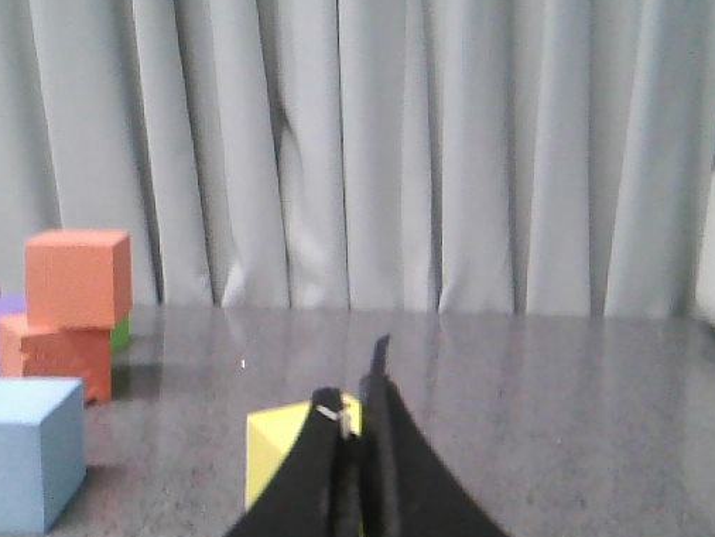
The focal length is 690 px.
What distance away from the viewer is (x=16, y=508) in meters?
0.350

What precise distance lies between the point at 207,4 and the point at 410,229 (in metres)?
0.333

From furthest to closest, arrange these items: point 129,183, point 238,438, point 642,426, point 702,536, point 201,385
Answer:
point 129,183 > point 201,385 > point 642,426 > point 238,438 > point 702,536

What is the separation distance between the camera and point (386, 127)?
76.2 centimetres

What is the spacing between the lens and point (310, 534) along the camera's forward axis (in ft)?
0.240

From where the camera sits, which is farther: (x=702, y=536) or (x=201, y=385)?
(x=201, y=385)

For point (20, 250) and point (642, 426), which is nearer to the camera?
point (642, 426)

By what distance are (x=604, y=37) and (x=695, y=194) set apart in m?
0.199

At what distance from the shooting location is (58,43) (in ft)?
2.416

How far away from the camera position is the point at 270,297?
804 mm

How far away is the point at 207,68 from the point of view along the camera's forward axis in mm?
771

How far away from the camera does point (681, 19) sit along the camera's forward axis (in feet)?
2.396

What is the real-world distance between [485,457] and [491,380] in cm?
14.1

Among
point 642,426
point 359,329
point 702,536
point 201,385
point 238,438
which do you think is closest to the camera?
point 702,536

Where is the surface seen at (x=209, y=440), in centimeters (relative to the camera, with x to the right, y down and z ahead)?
(-9.7, 11.3, 46.0)

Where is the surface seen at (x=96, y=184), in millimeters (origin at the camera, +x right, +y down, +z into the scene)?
(-293, -95, 777)

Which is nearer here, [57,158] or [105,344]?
[105,344]

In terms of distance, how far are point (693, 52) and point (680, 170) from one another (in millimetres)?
124

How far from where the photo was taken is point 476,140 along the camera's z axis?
2.481 ft

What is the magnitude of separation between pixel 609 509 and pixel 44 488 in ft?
0.972

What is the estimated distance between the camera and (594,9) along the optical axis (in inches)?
29.21

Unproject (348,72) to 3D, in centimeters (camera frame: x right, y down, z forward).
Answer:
(-1.0, -21.2, 74.8)

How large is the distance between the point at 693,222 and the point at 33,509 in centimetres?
70.7
